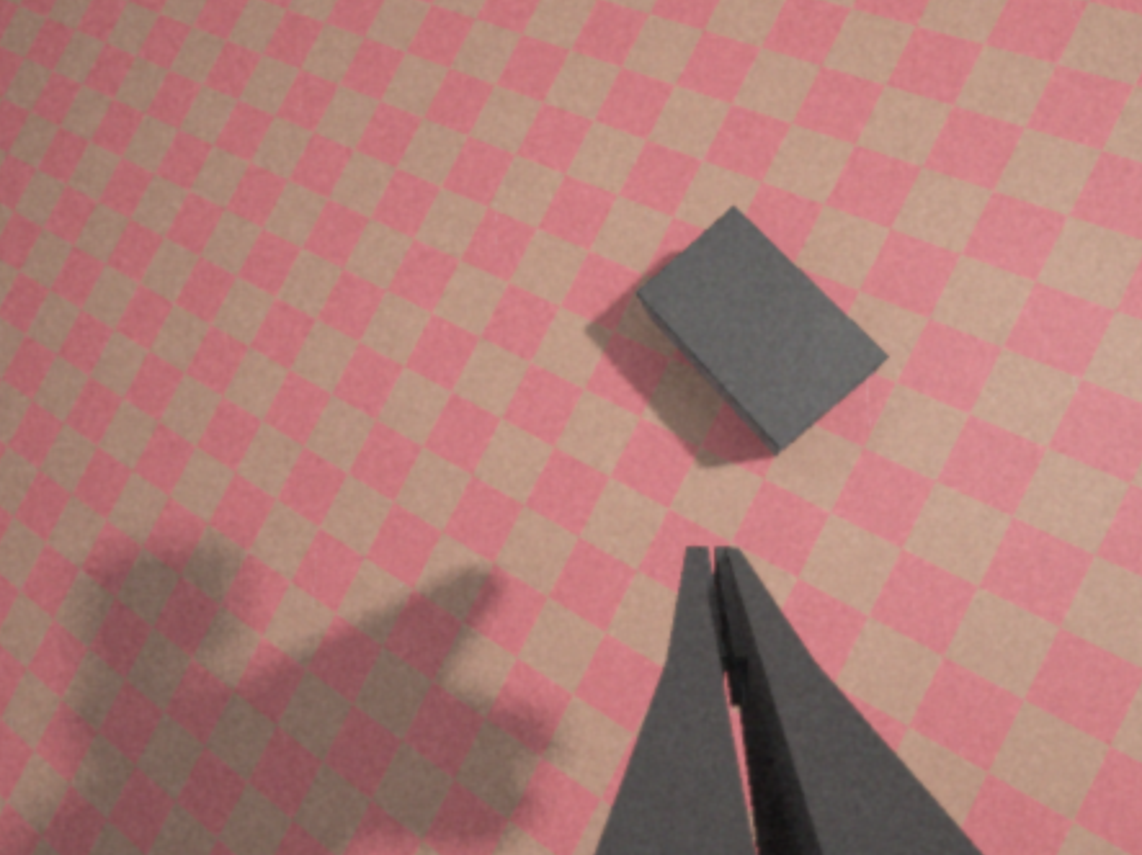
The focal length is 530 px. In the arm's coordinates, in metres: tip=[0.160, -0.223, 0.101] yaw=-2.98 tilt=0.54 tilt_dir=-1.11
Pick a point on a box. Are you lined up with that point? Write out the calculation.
Box: at (759, 330)
Spot straight below the gripper: (728, 537)
Error right in the picture ≈ 0.011 m
Error up in the picture ≈ 0.063 m
Picture right, in the arm's axes = (cos(yaw), sin(yaw)) = (cos(-2.98), sin(-2.98)) = (-0.987, -0.161)
Picture up, in the arm's axes = (-sin(yaw), cos(yaw)) = (0.161, -0.987)
Move = error right × picture right + error up × picture up = 0.011 × (-0.987, -0.161) + 0.063 × (0.161, -0.987) = (-0.001, -0.064) m
New position = tip + move = (0.160, -0.223) + (-0.001, -0.064) = (0.159, -0.287) m
Length of the move = √((-0.001)² + (-0.064)²) = 0.064 m
Lined up (within 0.02 m)? 0.064 ≥ 0.02, so no
